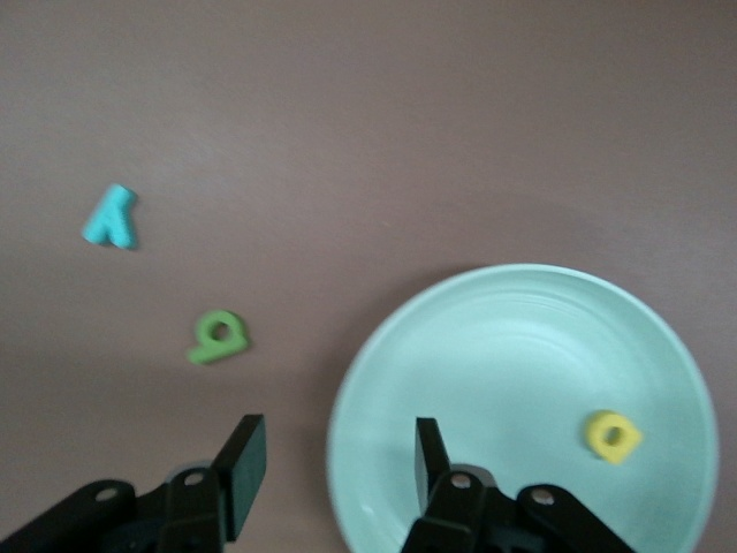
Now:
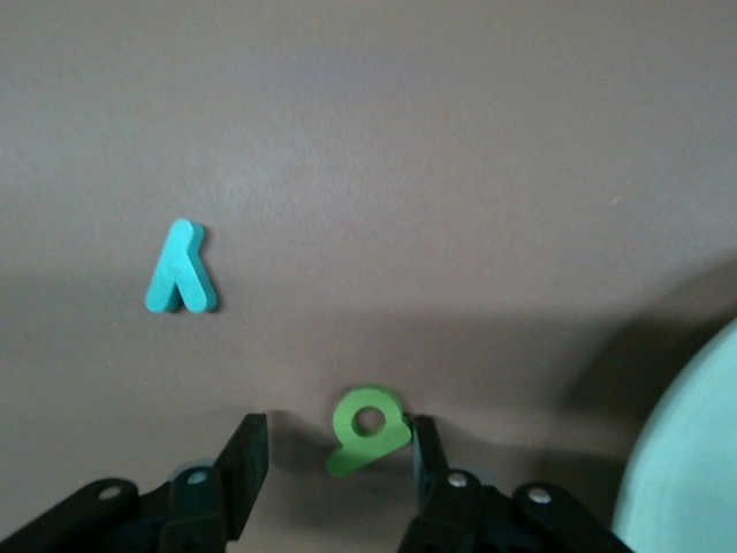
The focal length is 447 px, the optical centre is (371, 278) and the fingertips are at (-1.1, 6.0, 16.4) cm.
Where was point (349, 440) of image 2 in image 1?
[204, 341]
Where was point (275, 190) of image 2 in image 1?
[185, 178]
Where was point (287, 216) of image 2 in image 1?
[189, 195]
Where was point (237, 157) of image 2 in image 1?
[164, 152]
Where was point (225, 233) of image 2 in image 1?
[146, 199]
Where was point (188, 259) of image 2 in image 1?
[119, 212]
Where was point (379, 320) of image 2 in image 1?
[236, 270]
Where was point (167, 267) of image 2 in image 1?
[102, 214]
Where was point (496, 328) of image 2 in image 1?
[306, 284]
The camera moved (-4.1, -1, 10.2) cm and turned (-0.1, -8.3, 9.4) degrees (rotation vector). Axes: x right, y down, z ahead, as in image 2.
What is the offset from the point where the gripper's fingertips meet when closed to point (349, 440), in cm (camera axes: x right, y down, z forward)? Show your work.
In image 1: (204, 341)
Lens distortion: small
With the camera's turn undone = (204, 341) rotated by (0.1, 8.3, -9.4) degrees = (286, 358)
Shift in y = 358 − 440 = -82 px
Pixels from centre = 358 − 278 = 80 px
Depth = (focal length × move down − pixels from centre × move ahead) ÷ shift = (447 × (-1) − 80 × 10.2) ÷ (-82) = (-447 − 816) ÷ (-82) = -1263 ÷ (-82) = 15.4 cm
Right of the camera = (x − centre x) × depth ÷ focal length = (349 − 371) × 15.4 ÷ 447 = -0.8 cm
Down from the camera = (y − centre y) × depth ÷ focal length = (440 − 278) × 15.4 ÷ 447 = 5.6 cm
Offset = (right, down, depth) − fingertips = (-0.8, 5.6, 15.4) − (-1.1, 6.0, 16.4) = (0.3, -0.4, -1.0) cm
Between the fingers? yes
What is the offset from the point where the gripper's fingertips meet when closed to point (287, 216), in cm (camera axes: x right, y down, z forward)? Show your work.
In image 1: (189, 195)
Lens distortion: small
With the camera's turn undone = (189, 195) rotated by (0.1, 8.3, -9.4) degrees = (250, 222)
Shift in x = 250 − 287 = -37 px
Pixels from centre = 250 − 371 = -121 px
Depth = (focal length × move right − pixels from centre × move ahead) ÷ shift = (447 × (-4.1) − (-121) × 10.2) ÷ (-37) = (-1832.7 − (-1234.2)) ÷ (-37) = -598.5 ÷ (-37) = 16.2 cm
Right of the camera = (x − centre x) × depth ÷ focal length = (287 − 371) × 16.2 ÷ 447 = -3.0 cm
Down from the camera = (y − centre y) × depth ÷ focal length = (216 − 278) × 16.2 ÷ 447 = -2.2 cm
Offset = (right, down, depth) − fingertips = (-3.0, -2.2, 16.2) − (-1.1, 6.0, 16.4) = (-1.9, -8.2, -0.2) cm
Between the fingers? no
